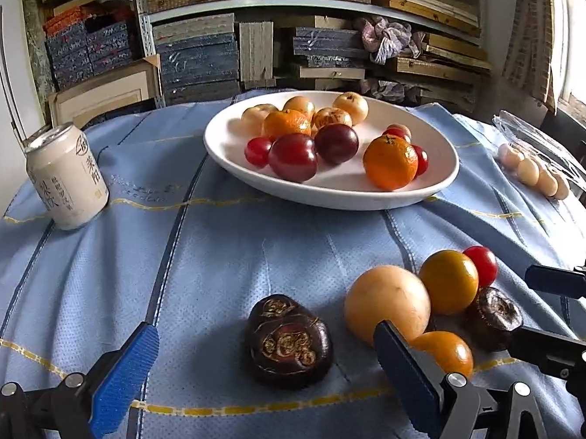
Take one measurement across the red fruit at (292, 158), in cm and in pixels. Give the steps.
True size ≈ 3.7 cm
Edges: (268, 158), (316, 158)
Size in pixels = 316 − 268 = 48 px
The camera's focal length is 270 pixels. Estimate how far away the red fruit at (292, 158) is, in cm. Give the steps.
Distance from the camera = focal length × true size / size in pixels = 270 × 3.7 / 48 = 20.8 cm
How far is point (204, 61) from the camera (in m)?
1.06
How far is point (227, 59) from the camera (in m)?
1.07
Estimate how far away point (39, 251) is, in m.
0.19
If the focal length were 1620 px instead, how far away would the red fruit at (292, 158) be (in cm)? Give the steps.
Distance from the camera = focal length × true size / size in pixels = 1620 × 3.7 / 48 = 124.9 cm
